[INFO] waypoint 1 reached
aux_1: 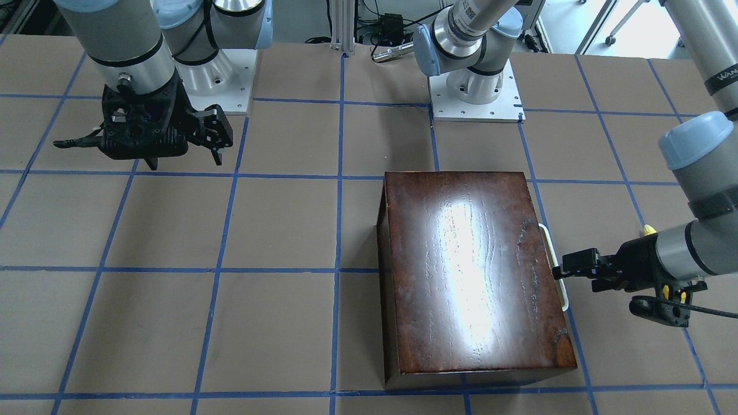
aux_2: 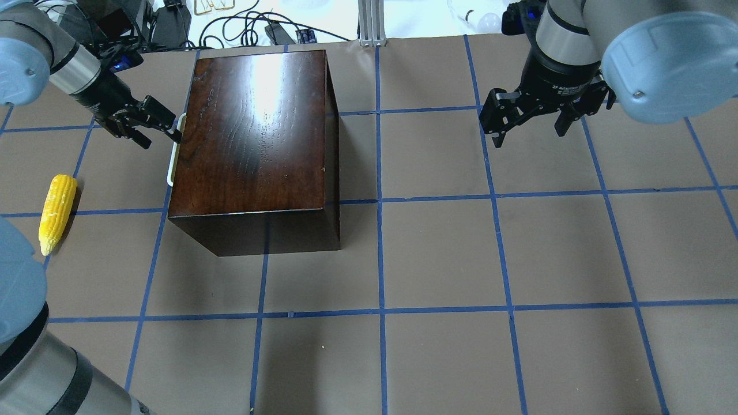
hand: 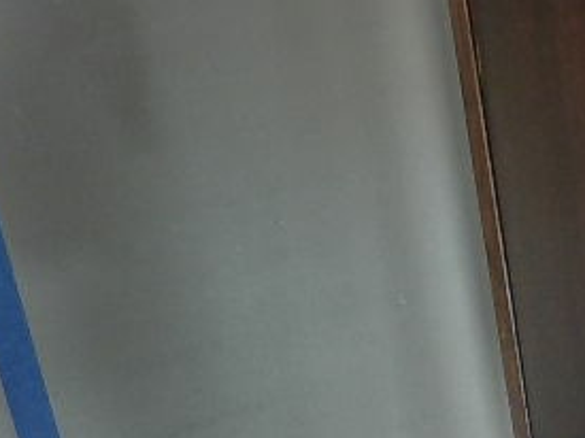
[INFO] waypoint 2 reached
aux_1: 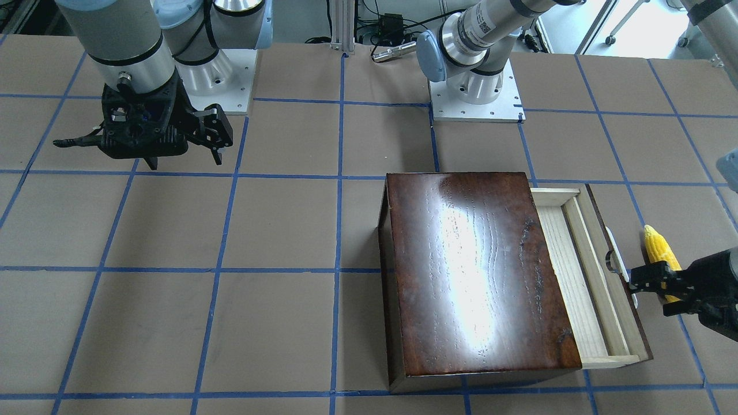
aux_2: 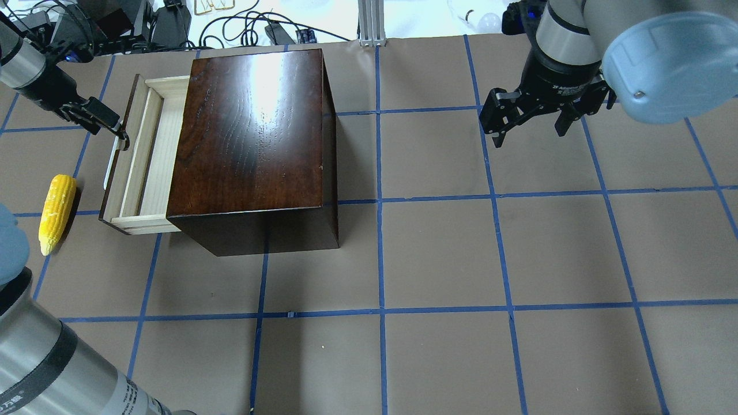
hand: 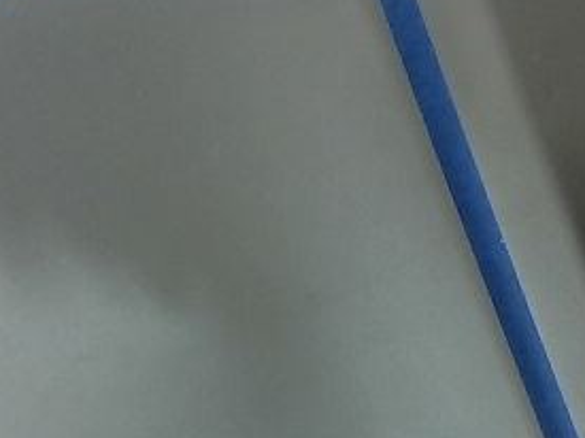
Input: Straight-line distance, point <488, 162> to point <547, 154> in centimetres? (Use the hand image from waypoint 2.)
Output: 1.8 centimetres
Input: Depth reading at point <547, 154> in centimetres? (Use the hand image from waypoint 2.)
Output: 27.9 centimetres
